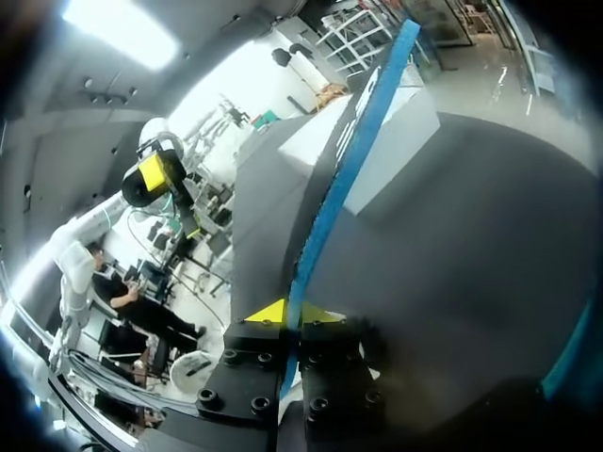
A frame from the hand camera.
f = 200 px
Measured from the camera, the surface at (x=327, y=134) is 38.9 cm away.
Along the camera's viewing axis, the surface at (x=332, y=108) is 51.1 cm out.
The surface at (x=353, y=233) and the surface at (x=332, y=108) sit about 41.0 cm from each other.
